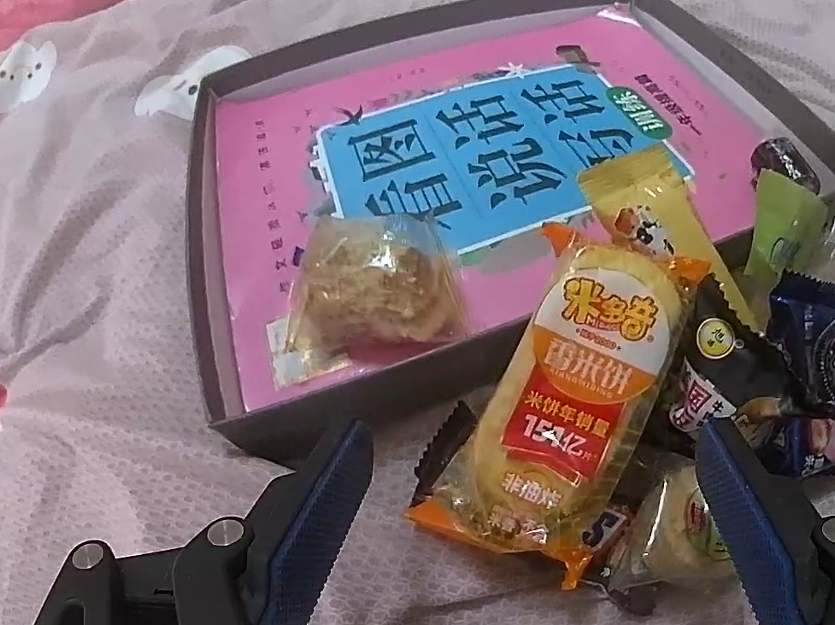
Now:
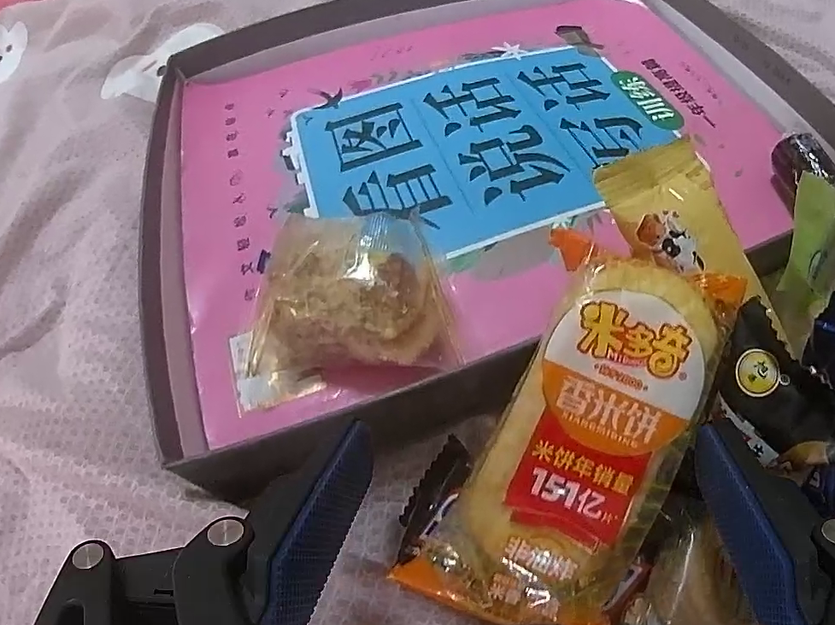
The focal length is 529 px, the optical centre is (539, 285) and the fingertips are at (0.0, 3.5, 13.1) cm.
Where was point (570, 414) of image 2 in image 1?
[556, 369]
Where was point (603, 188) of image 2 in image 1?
[586, 187]
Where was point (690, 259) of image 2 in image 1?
[661, 246]
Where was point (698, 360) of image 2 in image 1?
[664, 326]
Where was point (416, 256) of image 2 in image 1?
[431, 251]
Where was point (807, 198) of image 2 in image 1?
[766, 193]
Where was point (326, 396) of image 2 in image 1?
[351, 371]
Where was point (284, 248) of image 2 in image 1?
[316, 244]
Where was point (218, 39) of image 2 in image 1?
[246, 62]
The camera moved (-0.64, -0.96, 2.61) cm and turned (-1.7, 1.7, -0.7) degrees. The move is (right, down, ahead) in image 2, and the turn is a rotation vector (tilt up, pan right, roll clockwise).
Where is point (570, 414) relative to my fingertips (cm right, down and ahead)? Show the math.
In image 1: (556, 369)
Lens distortion: small
Corrected for the turn = (556, 369) rotated by (1.7, -1.7, 0.7) degrees = (539, 353)
Parallax in y = 353 - 414 = -61 px
Pixels from centre = 353 - 285 = 68 px
Depth = (focal length × move down - pixels from centre × move ahead) / parallax = (529 × (-0.96) - 68 × 2.61) / (-61) = (-507.84 - 177.48) / (-61) = -685.32 / (-61) = 11.2 cm
Right of the camera = (x - centre x) × depth / focal length = (570 - 539) × 11.2 / 529 = 0.7 cm
Down from the camera = (y - centre y) × depth / focal length = (414 - 285) × 11.2 / 529 = 2.7 cm
From the fingertips = (right, down, depth) - fingertips = (0.7, 2.7, 11.2) - (0.0, 3.5, 13.1) = (0.7, -0.8, -1.9) cm
If I closed now, would that point be between the fingertips? maybe
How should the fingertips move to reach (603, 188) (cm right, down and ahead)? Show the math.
In image 1: (586, 187)
Lens distortion: small
Corrected for the turn = (586, 187) rotated by (1.7, -1.7, 0.7) degrees = (572, 171)
Parallax in x = 572 - 603 = -31 px
Pixels from centre = 572 - 539 = 33 px
Depth = (focal length × move right - pixels from centre × move ahead) / parallax = (529 × (-0.64) - 33 × 2.61) / (-31) = (-338.56 - 86.13) / (-31) = -424.69 / (-31) = 13.7 cm
Right of the camera = (x - centre x) × depth / focal length = (603 - 539) × 13.7 / 529 = 1.7 cm
Down from the camera = (y - centre y) × depth / focal length = (188 - 285) × 13.7 / 529 = -2.5 cm
From the fingertips = (right, down, depth) - fingertips = (1.7, -2.5, 13.7) - (0.0, 3.5, 13.1) = (1.7, -6.0, 0.6) cm
If I closed now, would that point be between the fingertips? no
